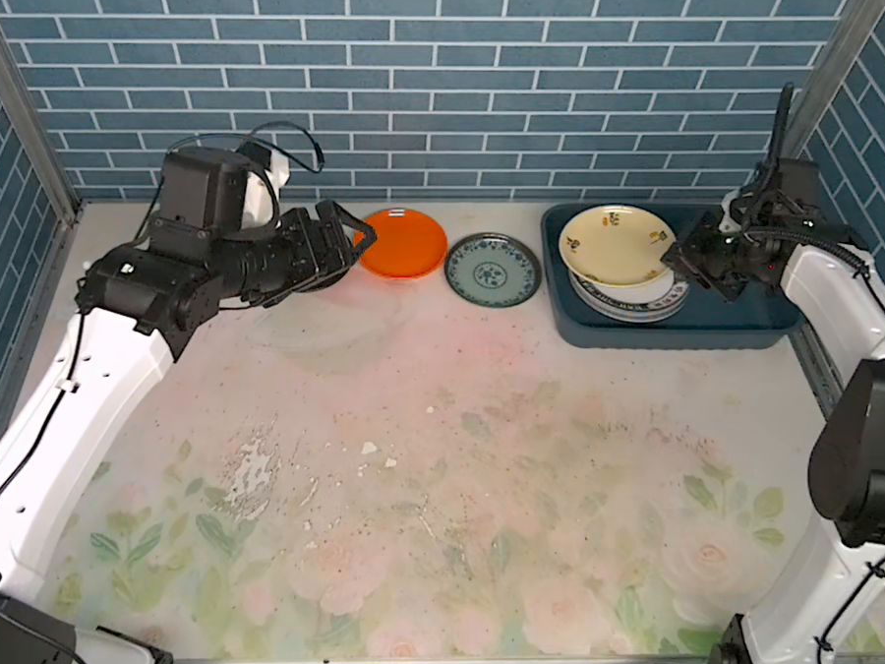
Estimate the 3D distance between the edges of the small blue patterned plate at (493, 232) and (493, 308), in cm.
13.6
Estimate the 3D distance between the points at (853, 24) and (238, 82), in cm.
87.9
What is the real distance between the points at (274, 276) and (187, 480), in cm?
41.3
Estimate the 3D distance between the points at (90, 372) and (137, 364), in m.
0.029
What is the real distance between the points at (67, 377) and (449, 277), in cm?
73.1
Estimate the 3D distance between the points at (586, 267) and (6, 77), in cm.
87.9
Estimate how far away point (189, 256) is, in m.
0.562
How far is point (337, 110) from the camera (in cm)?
114.2
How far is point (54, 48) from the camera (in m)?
1.062
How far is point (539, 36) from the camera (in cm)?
104.1
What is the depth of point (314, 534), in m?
0.882
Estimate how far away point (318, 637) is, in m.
0.809
